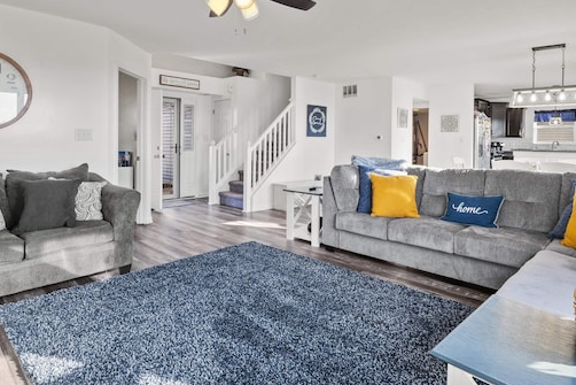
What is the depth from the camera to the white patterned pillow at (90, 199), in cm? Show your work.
Edge pixels: (90, 181), (90, 221)
Physical size across the line of sight ~ 35.5 cm
Size in pixels = 221 - 181 = 40 px
Focal length ~ 380 px
Depth = focal length * physical size / size in pixels = 380 * 35.5 / 40 = 337.2 cm
